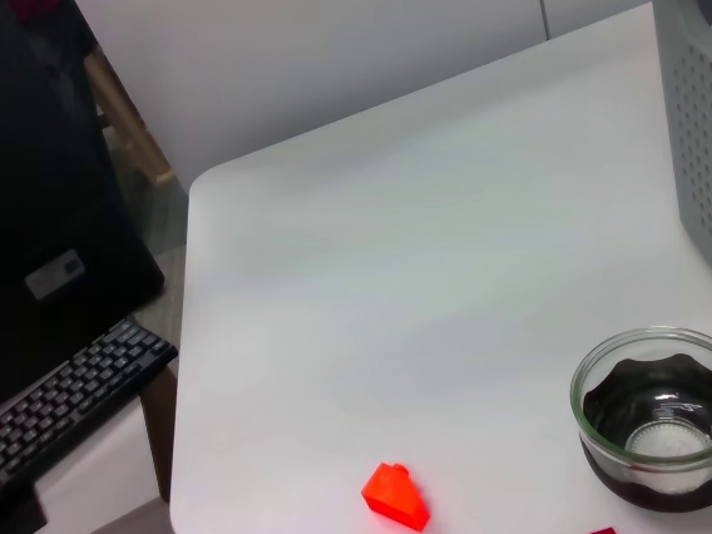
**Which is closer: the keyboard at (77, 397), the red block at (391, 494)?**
the red block

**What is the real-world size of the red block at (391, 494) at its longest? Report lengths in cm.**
~3.0 cm

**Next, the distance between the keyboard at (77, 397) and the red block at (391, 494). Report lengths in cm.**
~54.8 cm

